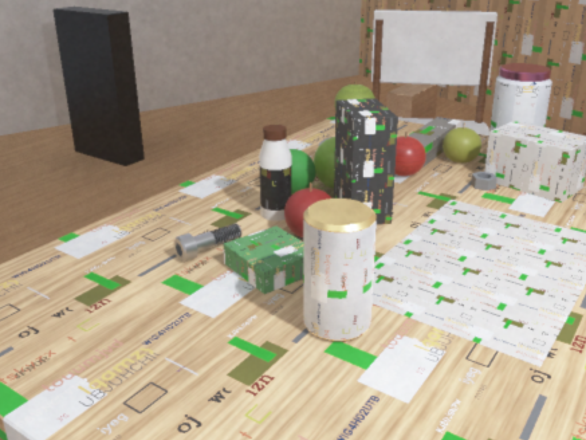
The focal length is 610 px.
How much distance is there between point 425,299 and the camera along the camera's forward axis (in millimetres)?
642

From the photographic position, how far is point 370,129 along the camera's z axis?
0.74m

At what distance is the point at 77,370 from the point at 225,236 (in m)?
0.25

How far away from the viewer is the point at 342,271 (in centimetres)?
54.2

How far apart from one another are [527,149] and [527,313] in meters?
0.33

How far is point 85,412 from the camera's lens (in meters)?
0.50

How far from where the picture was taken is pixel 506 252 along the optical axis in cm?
73.0

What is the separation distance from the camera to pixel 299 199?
2.429 feet

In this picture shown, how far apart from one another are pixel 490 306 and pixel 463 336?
6.3cm

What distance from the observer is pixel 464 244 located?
0.75m

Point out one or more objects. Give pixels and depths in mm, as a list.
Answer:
- bottle (275, 173): 785 mm
- box (366, 154): 754 mm

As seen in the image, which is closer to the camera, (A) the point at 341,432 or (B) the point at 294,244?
(A) the point at 341,432

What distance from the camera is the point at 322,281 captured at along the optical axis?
551mm

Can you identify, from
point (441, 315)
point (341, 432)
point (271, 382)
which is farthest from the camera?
point (441, 315)

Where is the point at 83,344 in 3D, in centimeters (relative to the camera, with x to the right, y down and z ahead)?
(-19.6, 11.6, 58.1)

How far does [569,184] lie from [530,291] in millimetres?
277

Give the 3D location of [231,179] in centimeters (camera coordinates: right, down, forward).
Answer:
(-9.6, -6.4, 94.9)

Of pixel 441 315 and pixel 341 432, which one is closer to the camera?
pixel 341 432
